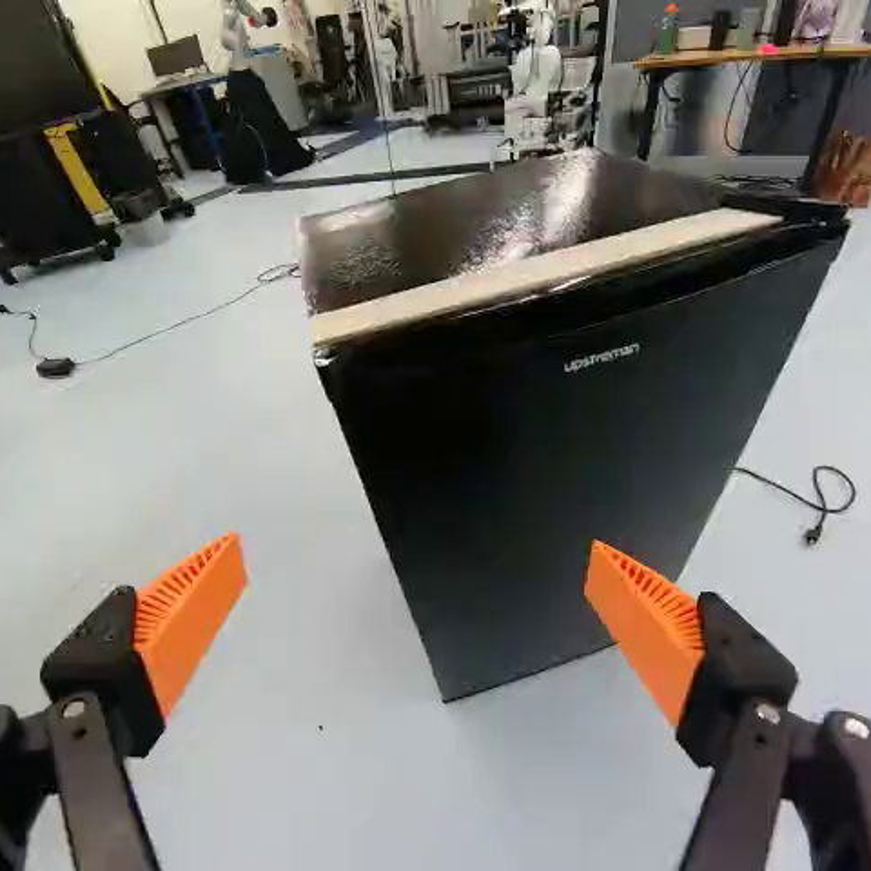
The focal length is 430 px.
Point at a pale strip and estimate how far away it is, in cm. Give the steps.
Location: (548, 280)
Opposite edges: (312, 332), (763, 214)
Size in pixels = √((763 − 312)² + (332 − 214)²) = 466 px
True size ≈ 42.2 cm
Depth = focal length × true size / size in pixels = 430 × 42.2 / 466 = 38.9 cm
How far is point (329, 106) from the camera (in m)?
6.322
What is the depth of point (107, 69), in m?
4.361
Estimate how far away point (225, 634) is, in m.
1.023
